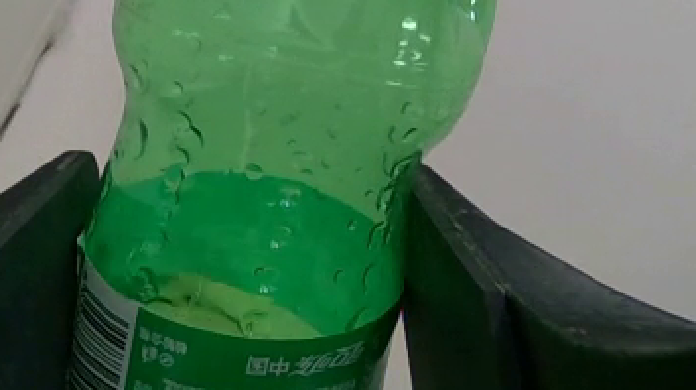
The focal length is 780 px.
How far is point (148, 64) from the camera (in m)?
0.116
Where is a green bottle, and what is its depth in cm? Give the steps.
Position in the image: (302, 36)
Edge pixels: (103, 192), (403, 261)
Span in pixels = √((403 − 103)² + (261 − 192)²) = 308 px
Real span ≈ 4.8 cm
Depth = focal length × real span / span in pixels = 780 × 4.8 / 308 = 12.2 cm
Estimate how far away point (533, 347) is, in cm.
6.9
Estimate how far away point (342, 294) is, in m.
0.113
